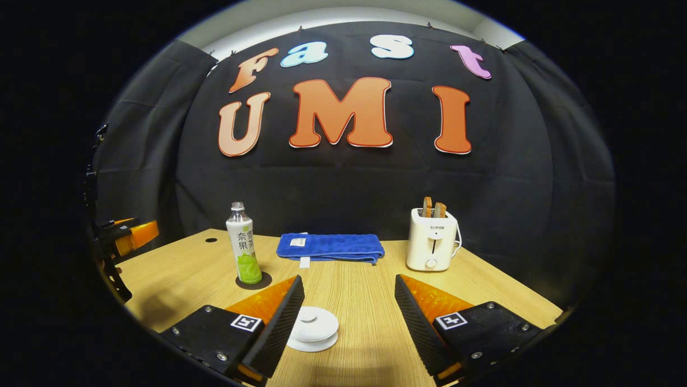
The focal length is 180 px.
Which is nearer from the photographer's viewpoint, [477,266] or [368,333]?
[368,333]

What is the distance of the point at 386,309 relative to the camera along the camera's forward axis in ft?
0.938

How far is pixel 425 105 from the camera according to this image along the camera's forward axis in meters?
0.588

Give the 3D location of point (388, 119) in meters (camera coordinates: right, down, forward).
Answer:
(0.169, -0.320, 0.614)

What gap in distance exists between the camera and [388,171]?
2.152 feet

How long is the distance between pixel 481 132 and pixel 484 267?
62.4 centimetres

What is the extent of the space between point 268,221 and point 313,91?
2.147 feet

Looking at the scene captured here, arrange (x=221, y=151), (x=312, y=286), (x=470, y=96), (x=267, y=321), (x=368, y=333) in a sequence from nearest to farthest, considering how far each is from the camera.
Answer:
(x=267, y=321) → (x=368, y=333) → (x=312, y=286) → (x=470, y=96) → (x=221, y=151)

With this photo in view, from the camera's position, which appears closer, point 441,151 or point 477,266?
point 477,266

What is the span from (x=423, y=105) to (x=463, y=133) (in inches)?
8.47

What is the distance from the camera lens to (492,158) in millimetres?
592

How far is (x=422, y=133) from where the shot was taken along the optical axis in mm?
614

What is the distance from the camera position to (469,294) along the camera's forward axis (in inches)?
10.87

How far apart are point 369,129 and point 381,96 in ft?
0.556

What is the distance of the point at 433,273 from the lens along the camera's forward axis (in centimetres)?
42.0

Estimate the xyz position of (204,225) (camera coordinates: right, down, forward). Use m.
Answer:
(-0.771, 0.192, 0.760)

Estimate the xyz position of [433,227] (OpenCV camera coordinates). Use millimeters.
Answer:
(237, 101, 422)

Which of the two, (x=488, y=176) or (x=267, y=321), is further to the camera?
(x=488, y=176)

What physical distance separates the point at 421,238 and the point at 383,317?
0.262m

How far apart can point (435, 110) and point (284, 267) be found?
0.844m

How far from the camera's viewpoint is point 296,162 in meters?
0.677

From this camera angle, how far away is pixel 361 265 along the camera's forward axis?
512mm

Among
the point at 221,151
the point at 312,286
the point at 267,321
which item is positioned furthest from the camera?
the point at 221,151
